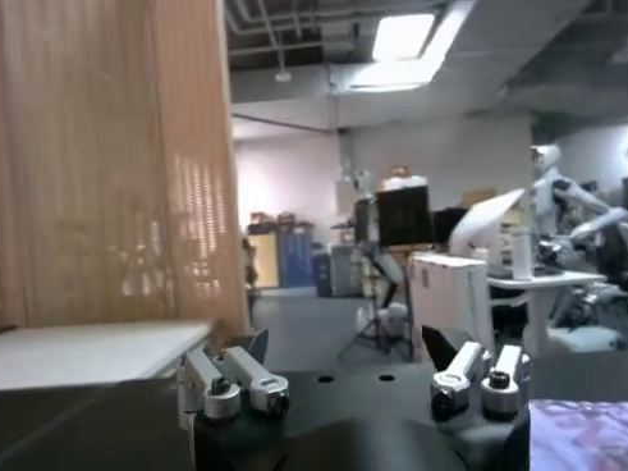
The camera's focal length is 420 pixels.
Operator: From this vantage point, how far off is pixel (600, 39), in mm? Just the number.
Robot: 5449
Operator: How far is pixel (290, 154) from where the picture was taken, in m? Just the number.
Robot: 6.928
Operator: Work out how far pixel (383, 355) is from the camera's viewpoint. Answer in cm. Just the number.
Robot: 330.1
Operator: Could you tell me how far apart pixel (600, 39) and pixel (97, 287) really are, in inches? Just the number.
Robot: 263.5
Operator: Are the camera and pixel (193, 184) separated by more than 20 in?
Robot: Yes.
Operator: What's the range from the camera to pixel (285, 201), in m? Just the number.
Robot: 6.945
